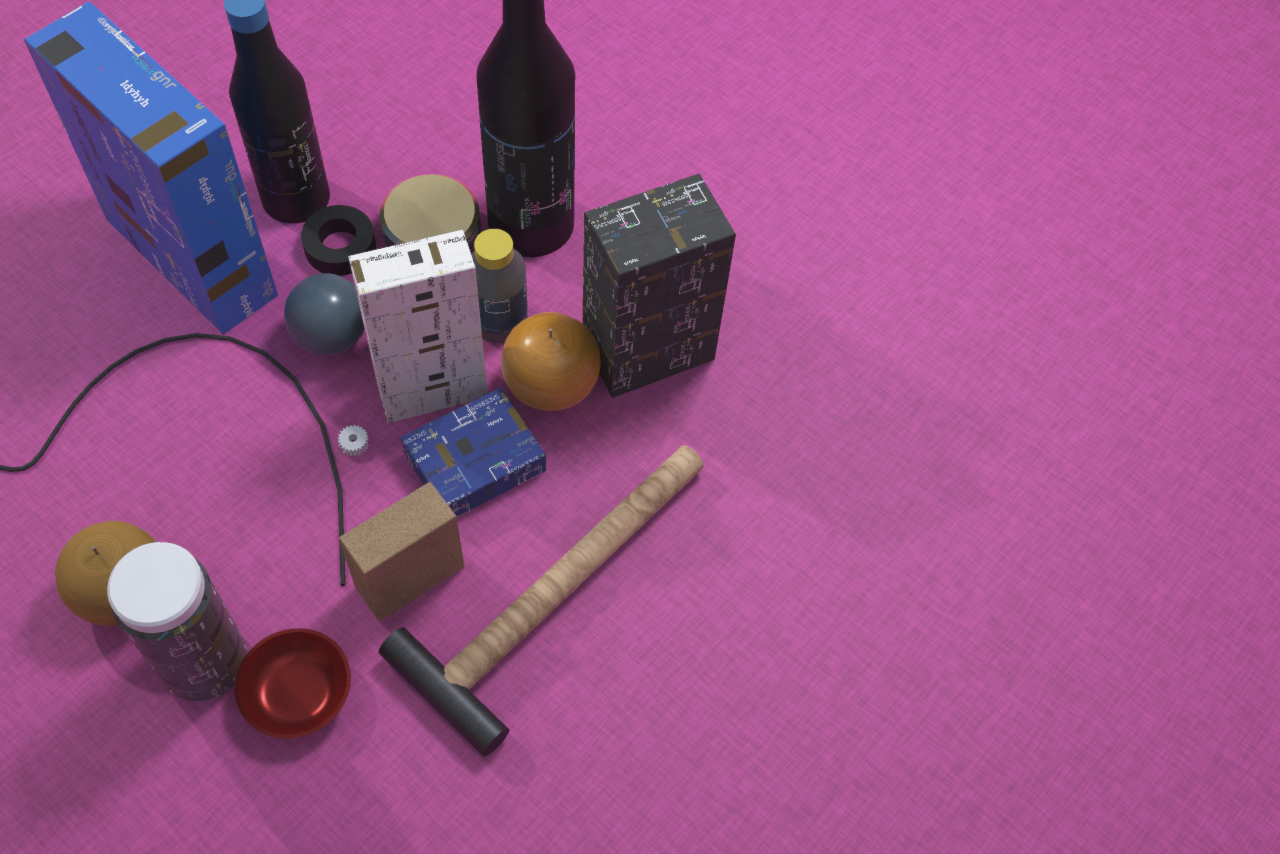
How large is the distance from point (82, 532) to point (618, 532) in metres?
0.391

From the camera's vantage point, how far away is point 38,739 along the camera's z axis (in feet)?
3.362

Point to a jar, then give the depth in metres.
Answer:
(177,620), 0.921 metres

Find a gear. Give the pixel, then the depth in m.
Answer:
[355, 445], 1.140 m

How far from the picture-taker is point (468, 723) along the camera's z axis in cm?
101.9

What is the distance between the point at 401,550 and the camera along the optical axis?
1.008m

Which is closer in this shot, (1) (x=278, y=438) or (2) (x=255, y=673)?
(2) (x=255, y=673)

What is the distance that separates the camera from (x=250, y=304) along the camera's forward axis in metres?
1.194

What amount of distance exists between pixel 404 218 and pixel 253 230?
138mm

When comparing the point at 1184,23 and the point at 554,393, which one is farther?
the point at 1184,23

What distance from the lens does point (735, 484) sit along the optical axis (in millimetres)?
1149

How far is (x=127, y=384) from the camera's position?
3.834ft

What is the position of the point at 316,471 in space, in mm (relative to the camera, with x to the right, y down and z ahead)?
(-257, 35, 1138)

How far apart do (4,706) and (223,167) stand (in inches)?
16.59

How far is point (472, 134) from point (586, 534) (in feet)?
1.388

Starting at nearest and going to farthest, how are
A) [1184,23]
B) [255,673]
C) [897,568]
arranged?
[255,673], [897,568], [1184,23]

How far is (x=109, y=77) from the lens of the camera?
104.1cm

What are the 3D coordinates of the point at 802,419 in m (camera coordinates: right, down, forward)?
(0.134, -0.006, 1.181)

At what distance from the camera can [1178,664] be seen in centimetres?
109.1
